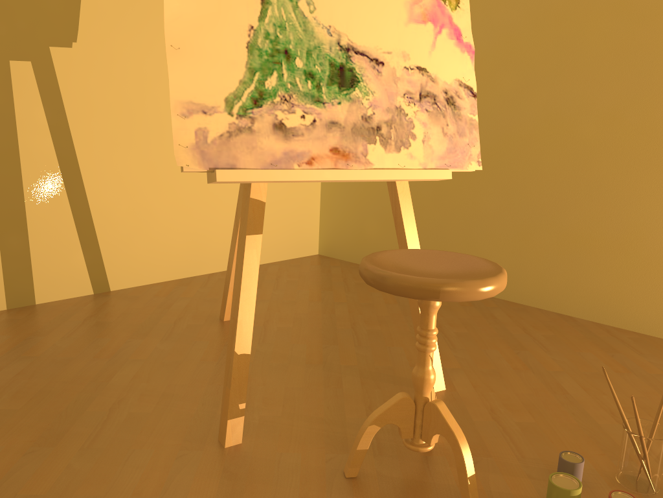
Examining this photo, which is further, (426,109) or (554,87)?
(554,87)

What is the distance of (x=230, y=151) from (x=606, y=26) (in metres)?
1.99

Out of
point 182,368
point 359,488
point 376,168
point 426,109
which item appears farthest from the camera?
point 182,368

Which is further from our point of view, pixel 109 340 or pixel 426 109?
pixel 109 340

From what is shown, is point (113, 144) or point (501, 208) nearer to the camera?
point (113, 144)

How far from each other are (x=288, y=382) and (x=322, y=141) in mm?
842

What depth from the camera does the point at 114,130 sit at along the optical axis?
9.24 ft

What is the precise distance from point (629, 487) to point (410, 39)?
1395 millimetres

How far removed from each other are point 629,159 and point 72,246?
2617 millimetres

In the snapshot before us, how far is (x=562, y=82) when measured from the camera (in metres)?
2.73

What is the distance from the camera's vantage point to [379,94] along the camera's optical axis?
1.74m

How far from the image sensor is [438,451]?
5.17 feet

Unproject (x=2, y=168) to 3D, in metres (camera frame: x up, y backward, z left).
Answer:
(0.35, -2.49, 1.42)

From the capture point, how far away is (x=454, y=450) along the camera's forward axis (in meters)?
1.35

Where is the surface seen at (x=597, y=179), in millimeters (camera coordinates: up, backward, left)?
(325, -2678, -1240)

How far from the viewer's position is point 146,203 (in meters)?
3.00

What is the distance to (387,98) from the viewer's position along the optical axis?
176 cm

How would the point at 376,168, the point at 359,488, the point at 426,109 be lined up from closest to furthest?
the point at 359,488, the point at 376,168, the point at 426,109

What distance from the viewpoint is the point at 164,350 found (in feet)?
7.22

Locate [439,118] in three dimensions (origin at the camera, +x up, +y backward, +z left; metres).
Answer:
(0.42, -1.86, -0.35)

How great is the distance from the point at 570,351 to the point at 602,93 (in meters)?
1.18

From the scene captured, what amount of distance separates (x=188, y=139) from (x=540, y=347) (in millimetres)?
1705

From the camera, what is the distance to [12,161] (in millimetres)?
2509
